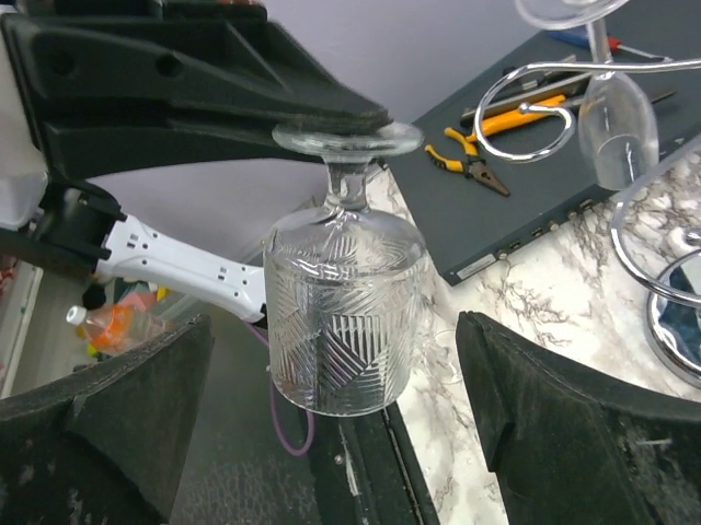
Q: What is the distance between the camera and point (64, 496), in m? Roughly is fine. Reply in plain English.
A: The estimated depth of point (64, 496) from the camera is 0.07 metres.
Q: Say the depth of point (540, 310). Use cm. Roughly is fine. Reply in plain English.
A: Point (540, 310) appears at a camera distance of 50 centimetres.
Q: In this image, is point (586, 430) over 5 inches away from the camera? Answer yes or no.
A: No.
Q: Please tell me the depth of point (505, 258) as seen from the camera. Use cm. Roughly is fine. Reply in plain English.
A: The distance from the camera to point (505, 258) is 55 centimetres.
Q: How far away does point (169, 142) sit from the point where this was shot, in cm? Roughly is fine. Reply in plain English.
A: From the lens, point (169, 142) is about 17 centimetres away.
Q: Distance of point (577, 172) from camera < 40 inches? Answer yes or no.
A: Yes.
